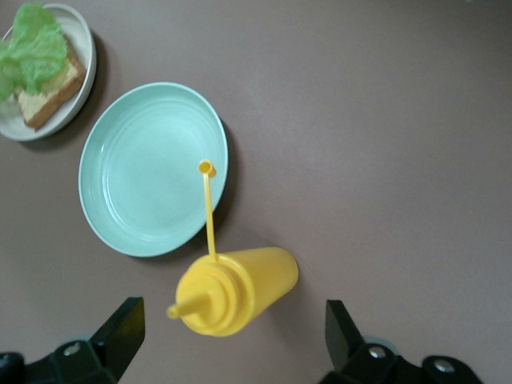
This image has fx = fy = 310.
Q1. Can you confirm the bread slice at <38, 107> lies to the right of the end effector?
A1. No.

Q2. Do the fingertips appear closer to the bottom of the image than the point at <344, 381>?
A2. No.

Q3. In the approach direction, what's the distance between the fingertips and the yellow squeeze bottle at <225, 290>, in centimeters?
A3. Approximately 0.6 centimeters.

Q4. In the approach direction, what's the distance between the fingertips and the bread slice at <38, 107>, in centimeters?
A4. Approximately 28.2 centimeters.

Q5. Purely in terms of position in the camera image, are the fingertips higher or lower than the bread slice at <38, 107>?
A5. Lower.

